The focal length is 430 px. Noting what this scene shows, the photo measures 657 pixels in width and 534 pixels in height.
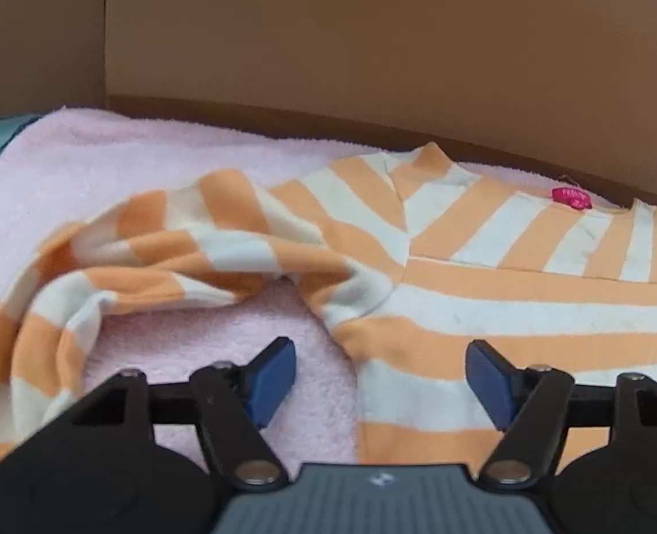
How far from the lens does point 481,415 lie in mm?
156

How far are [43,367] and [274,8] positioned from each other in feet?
0.826

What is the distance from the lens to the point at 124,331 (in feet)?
0.531

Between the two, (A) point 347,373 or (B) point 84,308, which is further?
(A) point 347,373

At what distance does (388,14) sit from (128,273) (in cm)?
23.3

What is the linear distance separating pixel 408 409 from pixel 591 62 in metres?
0.311

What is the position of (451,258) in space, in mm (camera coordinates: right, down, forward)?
(68, -5, 230)

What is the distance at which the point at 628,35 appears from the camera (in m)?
0.250

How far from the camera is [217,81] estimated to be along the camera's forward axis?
0.286 m

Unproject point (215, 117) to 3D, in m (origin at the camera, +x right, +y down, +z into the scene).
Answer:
(-0.089, -0.113, 0.308)

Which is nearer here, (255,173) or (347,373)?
(347,373)

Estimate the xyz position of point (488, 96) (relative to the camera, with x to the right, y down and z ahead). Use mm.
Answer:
(123, -134, 298)

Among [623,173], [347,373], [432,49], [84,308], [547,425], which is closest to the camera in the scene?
[547,425]

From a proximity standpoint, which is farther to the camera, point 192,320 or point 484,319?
point 484,319

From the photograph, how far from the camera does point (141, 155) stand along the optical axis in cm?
25.9

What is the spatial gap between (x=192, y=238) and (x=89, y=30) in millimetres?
227

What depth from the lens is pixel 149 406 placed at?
0.086 meters

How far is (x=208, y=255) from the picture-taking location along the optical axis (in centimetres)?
17.5

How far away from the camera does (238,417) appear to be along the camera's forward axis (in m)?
0.080

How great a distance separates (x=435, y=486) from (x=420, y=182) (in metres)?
0.247

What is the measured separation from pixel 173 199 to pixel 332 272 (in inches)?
3.60

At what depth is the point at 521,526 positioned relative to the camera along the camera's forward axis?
0.160 ft

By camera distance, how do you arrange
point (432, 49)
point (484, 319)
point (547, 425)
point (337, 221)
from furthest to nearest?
1. point (432, 49)
2. point (337, 221)
3. point (484, 319)
4. point (547, 425)
